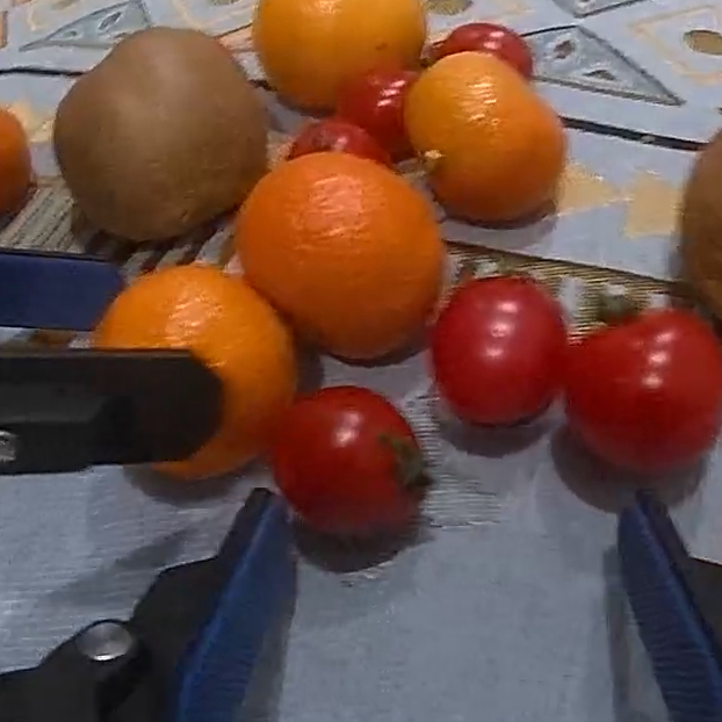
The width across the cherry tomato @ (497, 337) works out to three centimetres.
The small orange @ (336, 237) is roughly five centimetres across.
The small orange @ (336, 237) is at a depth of fourteen centimetres.
